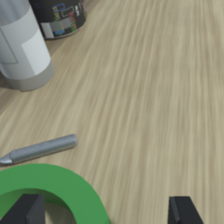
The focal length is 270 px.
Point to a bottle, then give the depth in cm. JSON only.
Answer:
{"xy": [12, 40], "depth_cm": 23.3}

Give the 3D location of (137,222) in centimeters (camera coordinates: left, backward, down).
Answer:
(-1.7, -17.9, 7.3)

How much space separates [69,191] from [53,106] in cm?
10.4

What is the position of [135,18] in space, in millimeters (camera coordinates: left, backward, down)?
(-30, -338, -117)

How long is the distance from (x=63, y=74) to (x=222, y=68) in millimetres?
162

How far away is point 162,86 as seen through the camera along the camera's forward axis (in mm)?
256

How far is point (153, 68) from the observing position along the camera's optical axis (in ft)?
0.902

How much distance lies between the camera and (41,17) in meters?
0.302

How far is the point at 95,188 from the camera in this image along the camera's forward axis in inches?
7.85

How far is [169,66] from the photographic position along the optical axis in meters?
0.274

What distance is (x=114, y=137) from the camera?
8.89 inches

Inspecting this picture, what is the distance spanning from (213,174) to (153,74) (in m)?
0.117

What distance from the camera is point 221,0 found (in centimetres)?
34.1

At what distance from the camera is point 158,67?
27.5cm
